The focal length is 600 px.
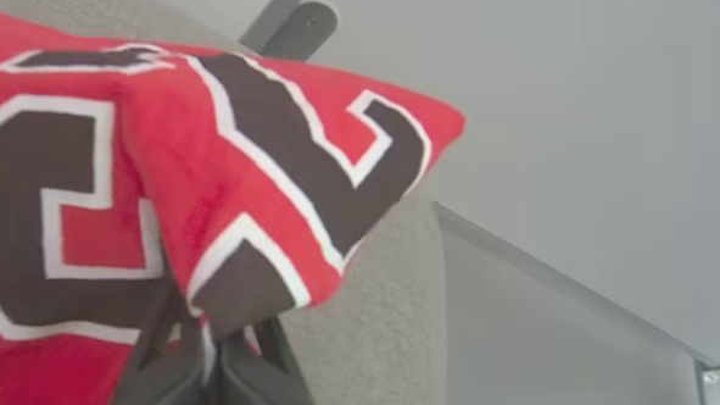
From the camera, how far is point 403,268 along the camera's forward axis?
13.63 inches

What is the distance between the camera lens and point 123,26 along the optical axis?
0.279 m

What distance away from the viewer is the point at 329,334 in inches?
11.54

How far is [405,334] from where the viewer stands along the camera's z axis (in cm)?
32.8
